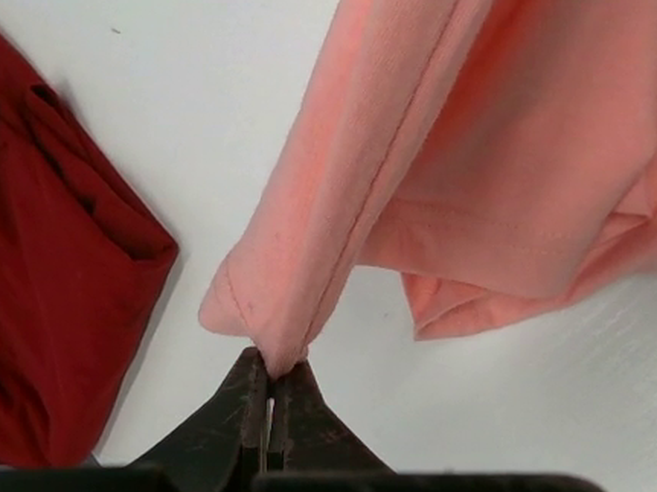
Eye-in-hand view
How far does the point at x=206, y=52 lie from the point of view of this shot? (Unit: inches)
10.9 in
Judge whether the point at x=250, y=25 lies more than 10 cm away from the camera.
Yes
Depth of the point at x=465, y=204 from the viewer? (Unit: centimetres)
20.0 cm
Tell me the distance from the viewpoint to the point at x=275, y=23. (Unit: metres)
0.251 m
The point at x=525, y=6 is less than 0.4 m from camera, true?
Yes
